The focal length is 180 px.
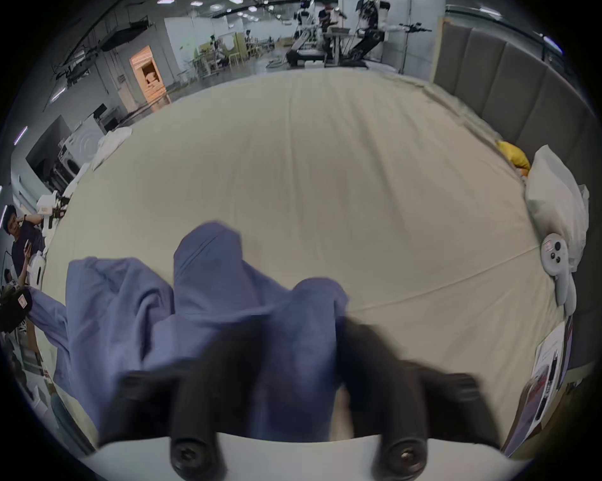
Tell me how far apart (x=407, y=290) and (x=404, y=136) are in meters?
0.22

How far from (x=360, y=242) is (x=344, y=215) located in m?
0.03

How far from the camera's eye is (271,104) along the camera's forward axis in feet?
0.90

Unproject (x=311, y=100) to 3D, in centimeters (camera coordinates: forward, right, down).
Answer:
(27.4, 1.9, -26.7)

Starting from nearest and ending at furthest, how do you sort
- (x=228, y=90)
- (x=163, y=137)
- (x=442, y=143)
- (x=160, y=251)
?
(x=160, y=251)
(x=442, y=143)
(x=163, y=137)
(x=228, y=90)

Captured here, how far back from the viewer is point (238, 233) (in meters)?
0.15

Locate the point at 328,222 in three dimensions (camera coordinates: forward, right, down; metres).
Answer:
(0.147, 0.023, -0.015)

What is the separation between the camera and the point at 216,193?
0.17m

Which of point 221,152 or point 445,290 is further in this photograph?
point 221,152

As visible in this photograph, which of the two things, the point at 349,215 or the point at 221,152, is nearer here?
the point at 349,215

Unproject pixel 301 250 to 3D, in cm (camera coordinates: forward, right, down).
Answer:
(13.7, 0.0, 0.8)

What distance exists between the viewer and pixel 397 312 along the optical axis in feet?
0.36

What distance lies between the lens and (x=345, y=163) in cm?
17.9

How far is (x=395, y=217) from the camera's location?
0.14 meters

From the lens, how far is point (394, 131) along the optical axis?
21.0 cm

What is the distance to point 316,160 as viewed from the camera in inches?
7.22

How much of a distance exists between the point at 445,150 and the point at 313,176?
0.723 ft

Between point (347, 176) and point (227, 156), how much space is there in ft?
0.49

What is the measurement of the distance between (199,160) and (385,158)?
241mm

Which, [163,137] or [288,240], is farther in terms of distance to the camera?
[163,137]

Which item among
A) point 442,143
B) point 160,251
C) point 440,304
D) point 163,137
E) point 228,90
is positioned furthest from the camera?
point 228,90

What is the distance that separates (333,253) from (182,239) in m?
0.14

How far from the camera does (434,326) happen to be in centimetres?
10.1
